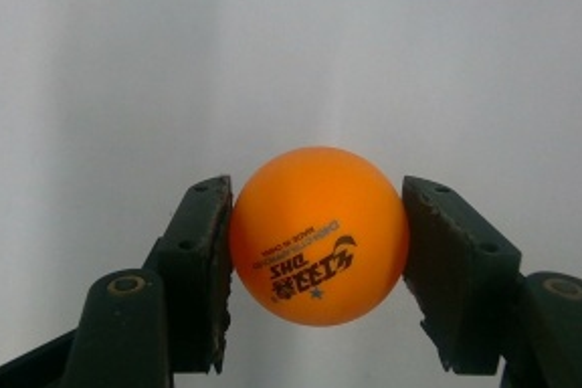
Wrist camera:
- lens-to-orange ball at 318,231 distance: 0.073 metres
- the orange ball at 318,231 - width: 0.033 metres
